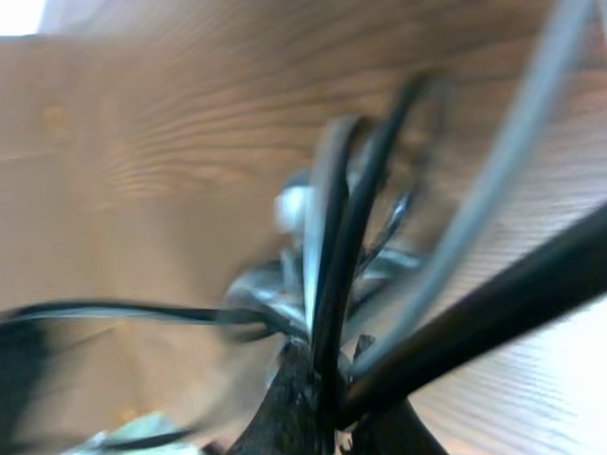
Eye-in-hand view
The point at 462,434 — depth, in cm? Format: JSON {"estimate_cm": 24.3}
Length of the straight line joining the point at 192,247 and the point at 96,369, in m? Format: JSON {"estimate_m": 0.609}
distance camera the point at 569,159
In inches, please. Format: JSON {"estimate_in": 6.2}
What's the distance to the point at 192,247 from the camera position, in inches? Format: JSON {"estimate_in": 19.1}
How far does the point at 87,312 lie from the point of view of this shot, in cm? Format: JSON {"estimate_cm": 90.9}
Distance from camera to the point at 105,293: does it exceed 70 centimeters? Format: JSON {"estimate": true}
